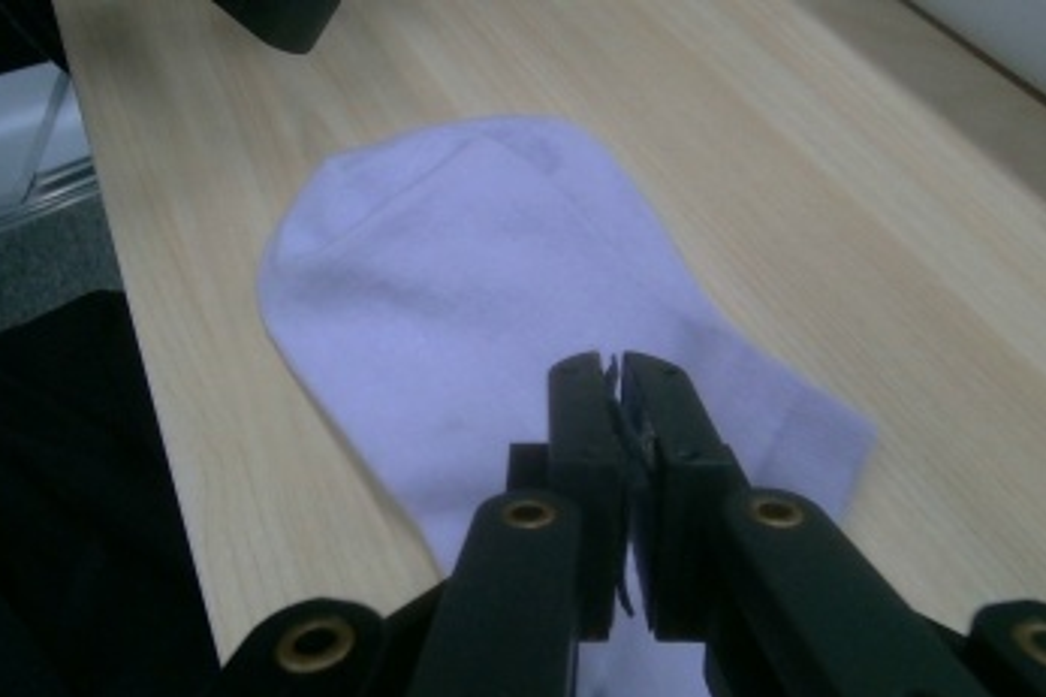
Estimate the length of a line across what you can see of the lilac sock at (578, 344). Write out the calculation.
True size ~ 9.7 cm
Edge pixels: (404, 512), (676, 251)
Apparent size = sqrt((676 - 404)**2 + (512 - 251)**2) = 377 px
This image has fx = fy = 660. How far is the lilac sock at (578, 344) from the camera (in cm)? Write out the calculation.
Distance from the camera = focal length * true size / apparent size = 660 * 9.7 / 377 = 17.0 cm
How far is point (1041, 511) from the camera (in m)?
0.140
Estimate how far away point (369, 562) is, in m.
0.139
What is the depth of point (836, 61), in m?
0.215
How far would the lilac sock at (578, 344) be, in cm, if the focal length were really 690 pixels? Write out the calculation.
Distance from the camera = focal length * true size / apparent size = 690 * 9.7 / 377 = 17.8 cm
